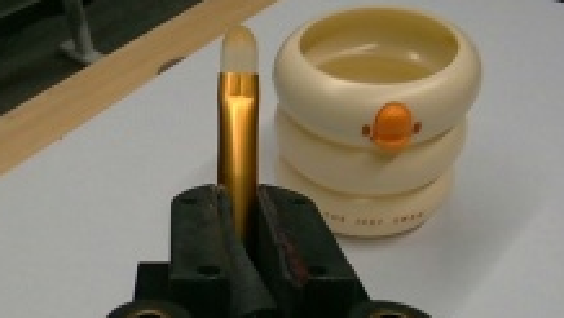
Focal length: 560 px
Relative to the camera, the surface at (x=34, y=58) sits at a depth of 187.2cm.
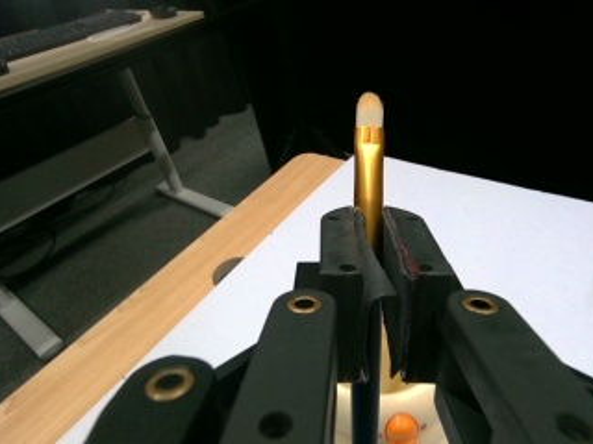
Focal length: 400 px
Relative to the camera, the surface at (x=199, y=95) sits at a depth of 220.0cm.
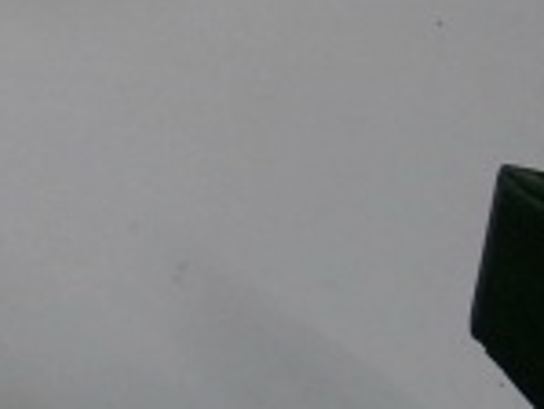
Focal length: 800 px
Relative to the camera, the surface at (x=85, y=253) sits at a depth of 16.2cm.
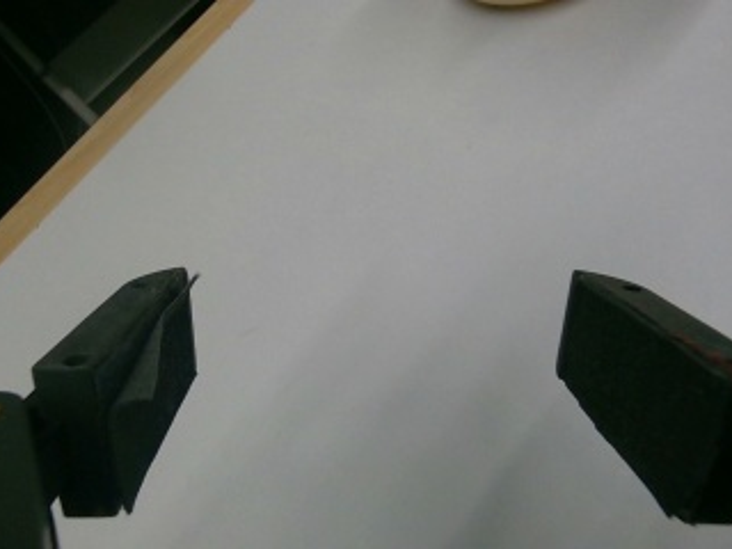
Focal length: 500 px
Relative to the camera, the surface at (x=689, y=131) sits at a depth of 19.0cm.
